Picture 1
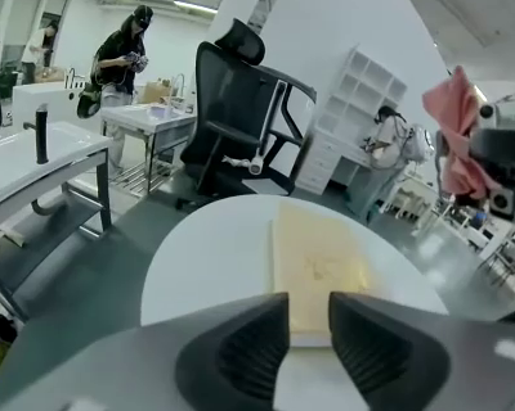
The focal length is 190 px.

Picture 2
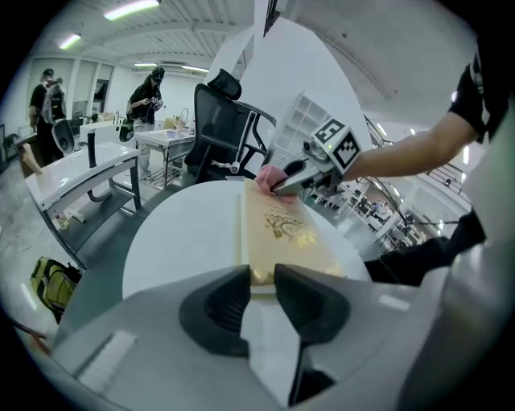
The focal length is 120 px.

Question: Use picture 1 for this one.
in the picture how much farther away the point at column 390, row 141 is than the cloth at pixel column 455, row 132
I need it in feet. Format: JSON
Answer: {"estimate_ft": 5.3}

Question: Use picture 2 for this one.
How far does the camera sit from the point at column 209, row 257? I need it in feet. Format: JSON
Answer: {"estimate_ft": 0.5}

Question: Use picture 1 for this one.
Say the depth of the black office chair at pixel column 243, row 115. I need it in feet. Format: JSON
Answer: {"estimate_ft": 4.0}

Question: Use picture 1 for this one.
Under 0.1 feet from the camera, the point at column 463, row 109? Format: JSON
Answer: {"estimate": false}

